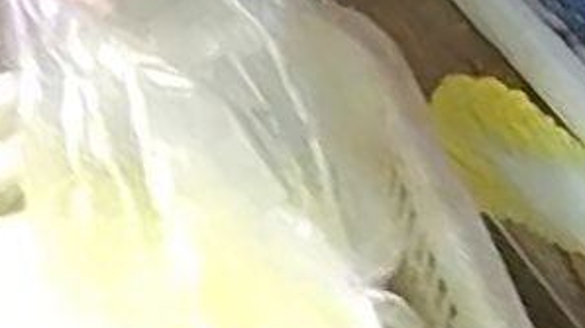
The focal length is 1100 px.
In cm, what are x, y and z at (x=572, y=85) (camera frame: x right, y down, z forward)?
(14.7, -4.1, 57.1)

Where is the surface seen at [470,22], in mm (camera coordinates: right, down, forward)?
(101, -80, 620)

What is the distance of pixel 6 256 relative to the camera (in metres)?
0.523

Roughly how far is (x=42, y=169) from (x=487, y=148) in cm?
29.2

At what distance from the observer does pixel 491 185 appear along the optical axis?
1.899ft

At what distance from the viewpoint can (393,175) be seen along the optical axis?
0.523 meters

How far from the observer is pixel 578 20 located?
563mm

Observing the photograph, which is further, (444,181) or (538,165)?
(538,165)

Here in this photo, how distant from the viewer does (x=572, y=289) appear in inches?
21.60

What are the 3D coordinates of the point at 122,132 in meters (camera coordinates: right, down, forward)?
(-0.055, -0.010, 0.365)

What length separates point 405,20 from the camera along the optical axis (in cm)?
62.9

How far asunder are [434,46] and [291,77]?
0.177m

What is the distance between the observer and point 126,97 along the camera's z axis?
371mm

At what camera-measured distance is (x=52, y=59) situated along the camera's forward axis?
37.0 centimetres

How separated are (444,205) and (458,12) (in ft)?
0.552

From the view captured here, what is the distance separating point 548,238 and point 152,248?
10.56 inches

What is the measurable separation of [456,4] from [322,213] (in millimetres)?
223

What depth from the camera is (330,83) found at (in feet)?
1.761
